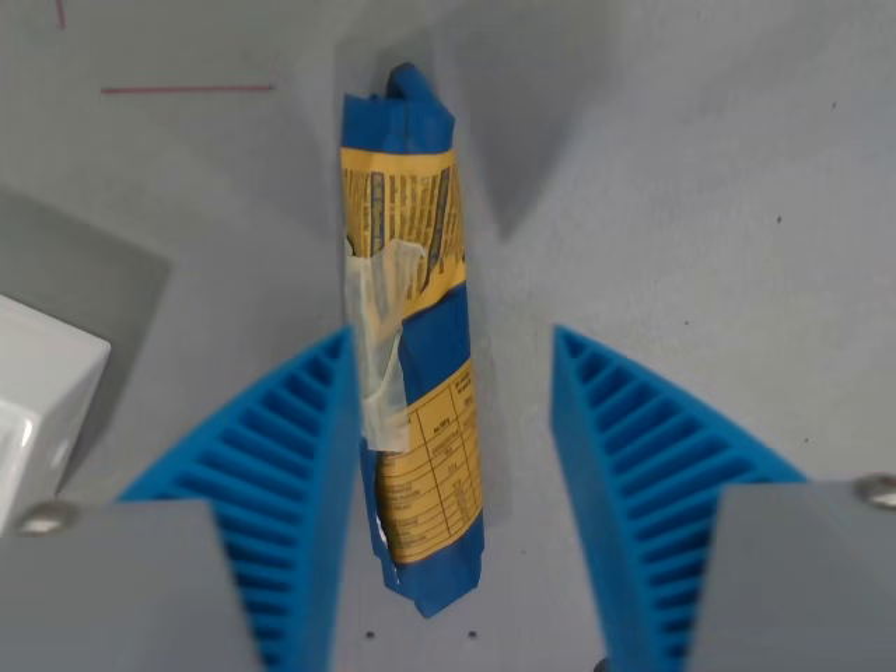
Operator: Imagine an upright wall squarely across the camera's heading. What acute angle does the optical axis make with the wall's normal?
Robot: around 66 deg
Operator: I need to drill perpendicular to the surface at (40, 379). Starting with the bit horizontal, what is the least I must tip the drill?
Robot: around 1 deg
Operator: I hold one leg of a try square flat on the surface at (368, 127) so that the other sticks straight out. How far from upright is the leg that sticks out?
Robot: around 49 deg
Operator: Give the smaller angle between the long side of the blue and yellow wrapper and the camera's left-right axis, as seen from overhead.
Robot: around 86 deg
